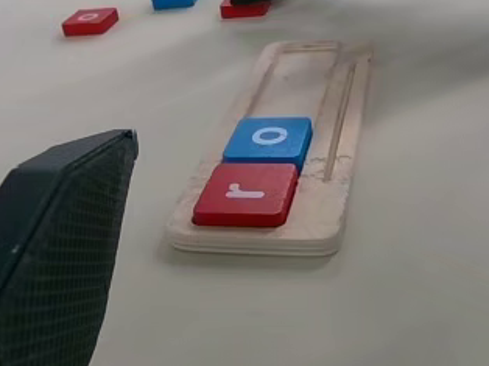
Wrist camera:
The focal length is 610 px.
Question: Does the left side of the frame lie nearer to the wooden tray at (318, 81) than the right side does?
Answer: no

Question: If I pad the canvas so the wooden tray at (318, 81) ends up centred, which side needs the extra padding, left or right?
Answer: right

